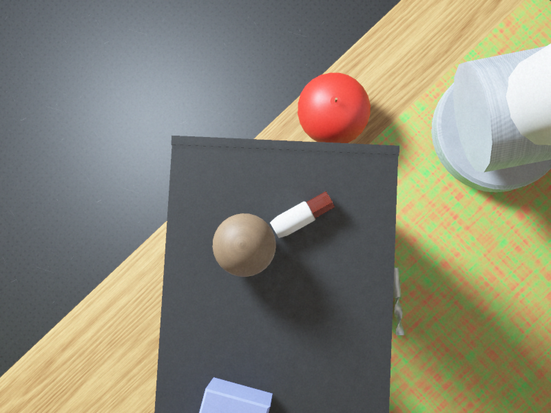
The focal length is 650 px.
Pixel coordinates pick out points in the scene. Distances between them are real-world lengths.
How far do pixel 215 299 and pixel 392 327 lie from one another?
35.0 cm

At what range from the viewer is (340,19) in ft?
4.795

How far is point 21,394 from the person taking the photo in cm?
73.1

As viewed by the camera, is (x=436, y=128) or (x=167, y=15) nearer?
(x=436, y=128)

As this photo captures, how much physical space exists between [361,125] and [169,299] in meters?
0.343

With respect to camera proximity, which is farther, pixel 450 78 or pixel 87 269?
pixel 87 269

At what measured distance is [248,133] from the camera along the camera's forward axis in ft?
4.744

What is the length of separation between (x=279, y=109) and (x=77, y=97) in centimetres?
45.7

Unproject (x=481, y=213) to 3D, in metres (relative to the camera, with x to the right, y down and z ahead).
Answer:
(0.232, 0.007, 0.731)

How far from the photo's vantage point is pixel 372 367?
0.420 meters

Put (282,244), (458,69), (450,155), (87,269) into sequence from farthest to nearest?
(87,269) > (450,155) > (458,69) > (282,244)

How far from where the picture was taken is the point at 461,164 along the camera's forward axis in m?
0.701

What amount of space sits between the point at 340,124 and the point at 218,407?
0.374 m

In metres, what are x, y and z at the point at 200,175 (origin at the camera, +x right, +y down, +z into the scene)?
(-0.050, -0.020, 0.434)

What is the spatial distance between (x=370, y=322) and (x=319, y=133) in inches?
12.11

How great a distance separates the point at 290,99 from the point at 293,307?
3.510ft

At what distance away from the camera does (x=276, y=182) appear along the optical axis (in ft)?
1.417

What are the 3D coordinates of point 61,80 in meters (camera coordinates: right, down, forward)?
(-0.484, -0.285, 1.470)

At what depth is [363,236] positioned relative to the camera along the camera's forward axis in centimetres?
42.7

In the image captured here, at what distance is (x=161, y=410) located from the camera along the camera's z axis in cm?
42.1

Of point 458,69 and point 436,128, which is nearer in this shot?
point 458,69

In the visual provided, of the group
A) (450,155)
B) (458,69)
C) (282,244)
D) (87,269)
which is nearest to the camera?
(282,244)

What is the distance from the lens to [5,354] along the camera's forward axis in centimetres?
142.1
